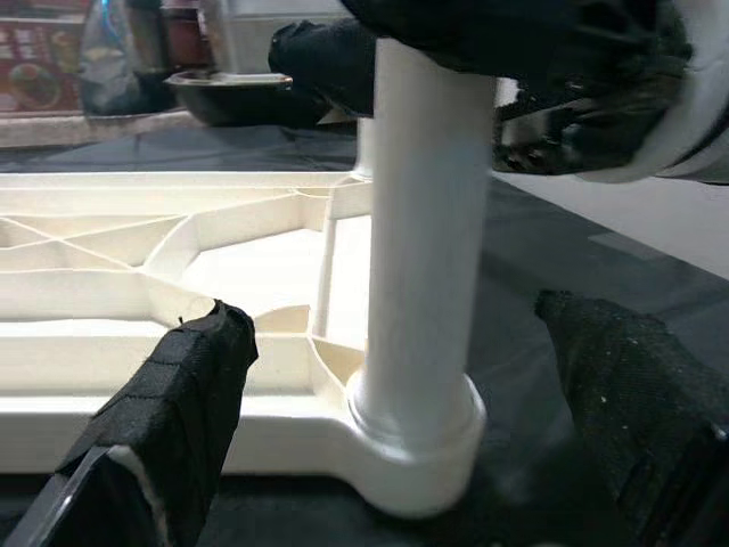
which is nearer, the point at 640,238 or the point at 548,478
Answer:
point at 548,478
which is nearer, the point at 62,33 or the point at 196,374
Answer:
point at 196,374
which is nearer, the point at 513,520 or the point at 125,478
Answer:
point at 125,478
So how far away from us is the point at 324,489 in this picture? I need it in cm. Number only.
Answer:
17.9
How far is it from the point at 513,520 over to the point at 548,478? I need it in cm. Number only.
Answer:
2.7
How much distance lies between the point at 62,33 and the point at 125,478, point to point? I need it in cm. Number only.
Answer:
119.2
